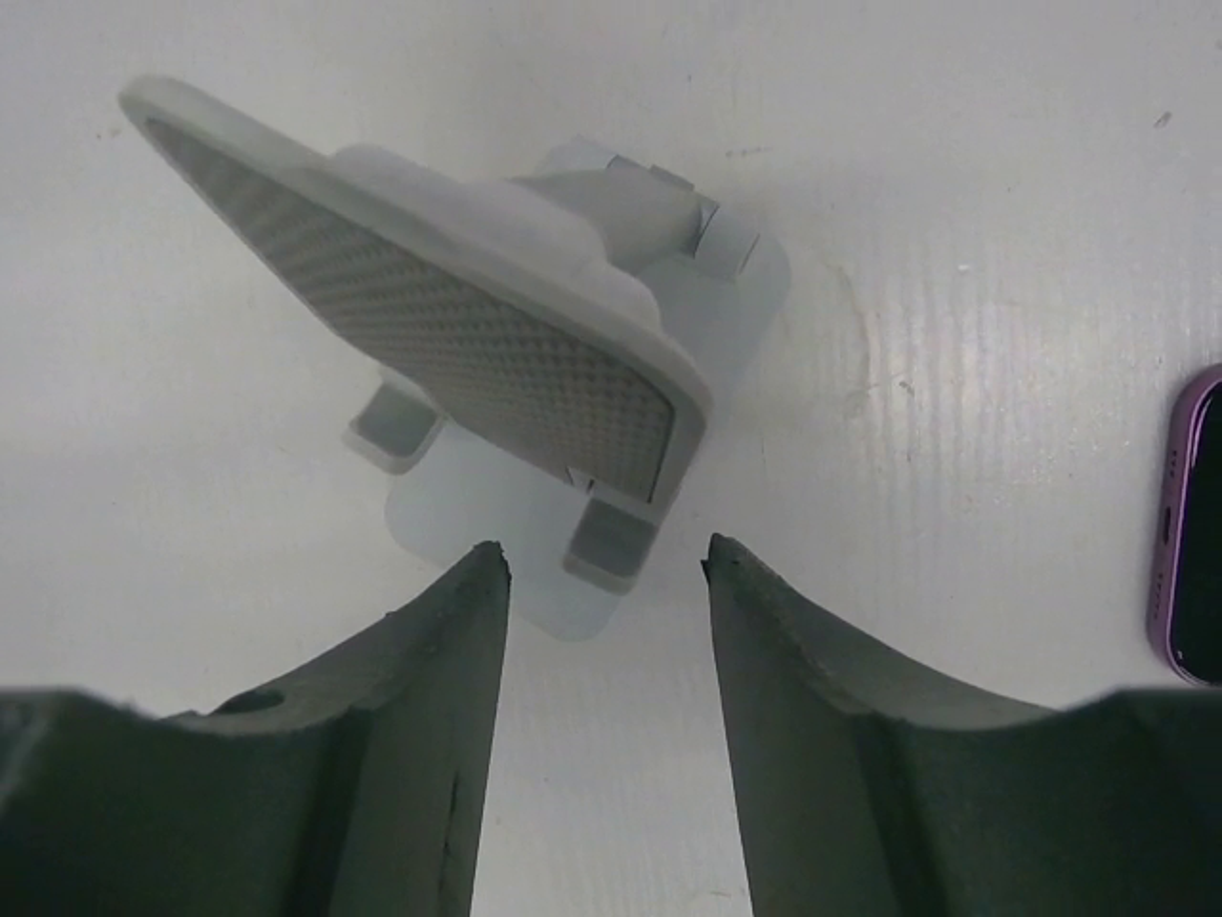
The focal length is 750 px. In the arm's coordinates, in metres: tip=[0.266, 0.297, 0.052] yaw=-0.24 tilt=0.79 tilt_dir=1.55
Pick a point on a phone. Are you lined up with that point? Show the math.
Phone: at (1186, 593)
Going straight down, the gripper lands at: (606, 556)
Offset right in the image ≈ 0.120 m
Offset up in the image ≈ -0.012 m
Image right, in the arm's axes = (cos(yaw), sin(yaw)) = (cos(-0.24), sin(-0.24)) = (0.971, -0.238)
Image up, in the arm's axes = (-sin(yaw), cos(yaw)) = (0.238, 0.971)
Move = offset right * image right + offset up * image up = 0.120 * (0.971, -0.238) + (-0.012) * (0.238, 0.971) = (0.114, -0.040) m
Goal = tip + move = (0.266, 0.297) + (0.114, -0.040) = (0.380, 0.257) m
Distance to move = sqrt(0.114^2 + (-0.040)^2) = 0.121 m
Lined up (within 0.02 m)? 0.121 >= 0.02, so no
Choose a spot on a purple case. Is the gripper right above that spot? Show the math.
Purple case: at (1190, 405)
Going straight down, the gripper lands at: (606, 556)
Offset right in the image ≈ 0.118 m
Offset up in the image ≈ 0.029 m
Image right, in the arm's axes = (cos(yaw), sin(yaw)) = (cos(-0.24), sin(-0.24)) = (0.971, -0.238)
Image up, in the arm's axes = (-sin(yaw), cos(yaw)) = (0.238, 0.971)
Move = offset right * image right + offset up * image up = 0.118 * (0.971, -0.238) + 0.029 * (0.238, 0.971) = (0.121, 0.000) m
Goal = tip + move = (0.266, 0.297) + (0.121, 0.000) = (0.387, 0.297) m
Distance to move = sqrt(0.121^2 + 0.000^2) = 0.121 m
Lined up (within 0.02 m)? 0.121 >= 0.02, so no
